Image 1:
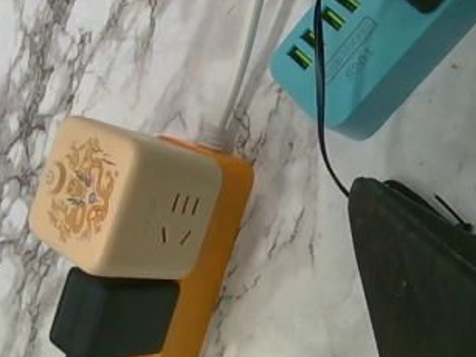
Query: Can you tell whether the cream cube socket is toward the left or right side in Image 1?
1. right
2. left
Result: 2
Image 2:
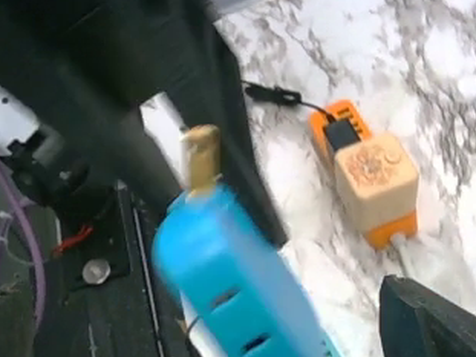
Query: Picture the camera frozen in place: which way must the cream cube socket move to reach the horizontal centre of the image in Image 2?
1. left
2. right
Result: 1
